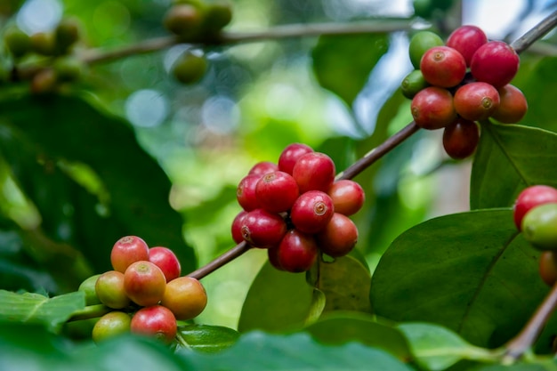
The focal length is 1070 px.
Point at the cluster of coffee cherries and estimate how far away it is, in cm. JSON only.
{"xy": [297, 209], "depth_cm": 31.7}
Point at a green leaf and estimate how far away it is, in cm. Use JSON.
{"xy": [461, 277], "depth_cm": 32.3}
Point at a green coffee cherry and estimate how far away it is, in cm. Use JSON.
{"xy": [423, 45], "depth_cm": 34.7}
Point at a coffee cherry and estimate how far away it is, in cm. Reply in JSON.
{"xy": [495, 63], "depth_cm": 32.7}
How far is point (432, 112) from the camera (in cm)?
33.0
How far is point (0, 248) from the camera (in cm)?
43.9
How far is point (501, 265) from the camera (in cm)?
32.1
